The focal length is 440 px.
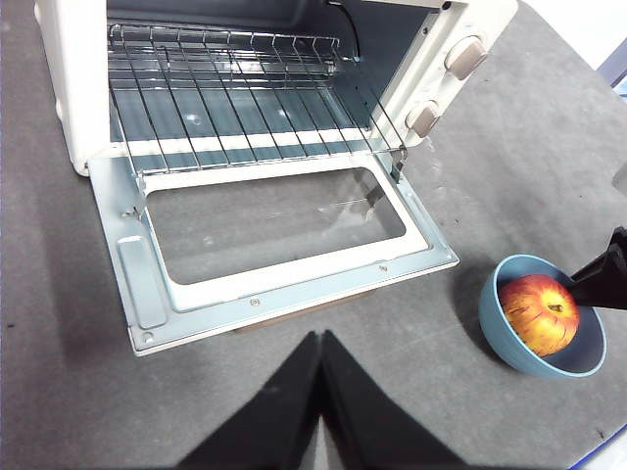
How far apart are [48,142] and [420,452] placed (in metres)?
0.425

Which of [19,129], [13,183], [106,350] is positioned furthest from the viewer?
[19,129]

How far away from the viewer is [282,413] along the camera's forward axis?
80mm

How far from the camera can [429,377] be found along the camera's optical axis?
395mm

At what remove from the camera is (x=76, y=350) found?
30.7cm

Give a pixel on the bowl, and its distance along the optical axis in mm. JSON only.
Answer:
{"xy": [500, 334], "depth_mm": 402}

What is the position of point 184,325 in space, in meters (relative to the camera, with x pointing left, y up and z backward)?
(0.090, -0.060, -0.296)

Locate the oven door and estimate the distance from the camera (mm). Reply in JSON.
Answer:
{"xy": [265, 284], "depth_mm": 338}

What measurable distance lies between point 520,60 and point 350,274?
69.6 cm

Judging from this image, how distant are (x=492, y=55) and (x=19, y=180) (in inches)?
30.21

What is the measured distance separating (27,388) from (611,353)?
553 millimetres

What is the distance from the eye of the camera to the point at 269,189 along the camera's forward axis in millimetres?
449

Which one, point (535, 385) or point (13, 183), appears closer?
point (13, 183)

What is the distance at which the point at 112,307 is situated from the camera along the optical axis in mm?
331

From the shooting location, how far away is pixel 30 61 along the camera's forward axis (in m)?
0.432

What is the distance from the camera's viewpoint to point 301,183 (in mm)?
468

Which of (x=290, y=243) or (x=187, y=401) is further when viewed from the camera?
(x=290, y=243)

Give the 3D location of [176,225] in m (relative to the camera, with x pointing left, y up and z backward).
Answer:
(0.126, 0.009, -0.388)

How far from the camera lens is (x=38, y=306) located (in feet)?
1.029
